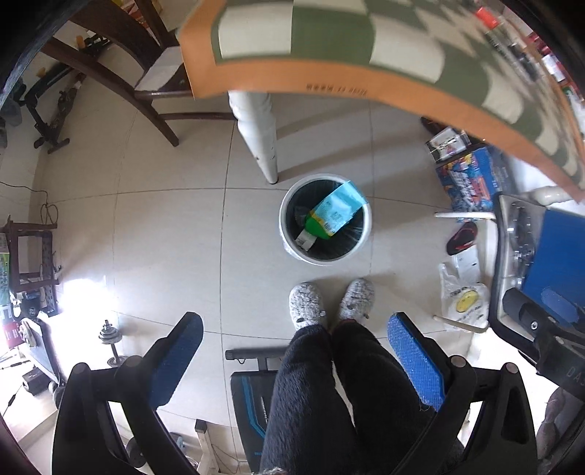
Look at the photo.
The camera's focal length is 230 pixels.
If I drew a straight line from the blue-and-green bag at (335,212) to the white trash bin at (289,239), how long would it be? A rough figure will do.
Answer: around 149 millimetres
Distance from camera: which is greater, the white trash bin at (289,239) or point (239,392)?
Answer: point (239,392)
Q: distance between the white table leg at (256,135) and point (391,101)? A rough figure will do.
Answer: around 278 millimetres
